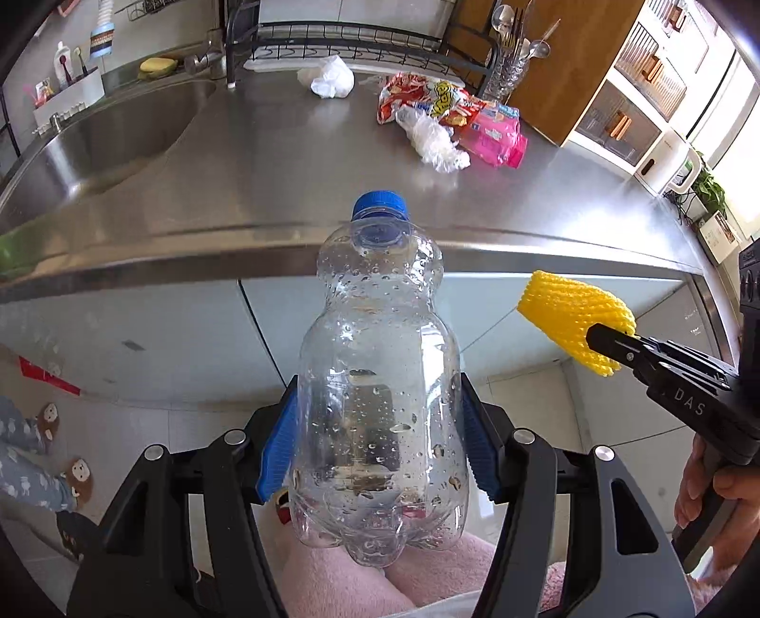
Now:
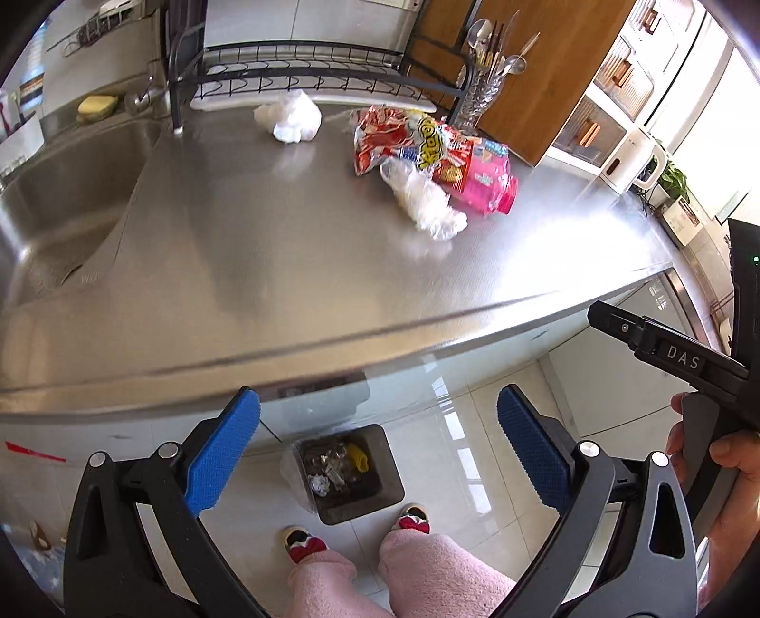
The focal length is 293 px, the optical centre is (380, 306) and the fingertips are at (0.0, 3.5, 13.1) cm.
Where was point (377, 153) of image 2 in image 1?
[396, 105]
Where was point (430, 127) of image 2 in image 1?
[445, 86]
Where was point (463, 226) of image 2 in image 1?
[465, 163]
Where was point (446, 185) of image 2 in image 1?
[450, 127]
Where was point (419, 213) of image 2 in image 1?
[424, 148]
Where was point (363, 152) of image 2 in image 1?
[384, 105]
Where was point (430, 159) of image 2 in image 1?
[442, 111]
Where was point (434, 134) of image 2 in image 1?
[447, 92]
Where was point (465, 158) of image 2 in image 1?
[473, 111]
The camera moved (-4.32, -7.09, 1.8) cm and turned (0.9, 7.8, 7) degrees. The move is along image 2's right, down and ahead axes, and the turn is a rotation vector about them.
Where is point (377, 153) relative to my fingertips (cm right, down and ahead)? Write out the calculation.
Match in image 1: (396, 105)
Lens distortion: large, but it mostly cancels out here
Corrected for the turn = (396, 105) rotated by (-0.9, -7.8, -7) degrees = (332, 112)
Disparity in x = 332 - 377 = -45 px
Pixels from centre = 332 - 380 = -48 px
Depth = (focal length × move right - pixels from centre × move ahead) / disparity = (293 × (-4.32) - (-48) × 1.8) / (-45) = (-1265.76 - (-86.4)) / (-45) = -1179.36 / (-45) = 26.2 cm
Right of the camera ≈ -0.3 cm
Down from the camera ≈ -15.2 cm
From the fingertips = (right, down, depth) - fingertips = (-0.3, -15.2, 26.2) - (0.0, 3.5, 13.1) = (-0.3, -18.7, 13.1) cm
Between the fingers? no
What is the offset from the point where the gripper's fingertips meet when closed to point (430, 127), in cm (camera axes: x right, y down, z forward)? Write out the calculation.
Match in image 1: (445, 86)
Lens distortion: large, but it mostly cancels out here
Corrected for the turn = (445, 86) rotated by (-0.9, -7.8, -7) degrees = (378, 92)
Disparity in x = 378 - 430 = -52 px
Pixels from centre = 378 - 380 = -2 px
Depth = (focal length × move right - pixels from centre × move ahead) / disparity = (293 × (-4.32) - (-2) × 1.8) / (-52) = (-1265.76 - (-3.6)) / (-52) = -1262.16 / (-52) = 24.3 cm
Right of the camera ≈ 4.9 cm
Down from the camera ≈ -17.4 cm
From the fingertips = (right, down, depth) - fingertips = (4.9, -17.4, 24.3) - (0.0, 3.5, 13.1) = (4.9, -20.9, 11.2) cm
Between the fingers? no
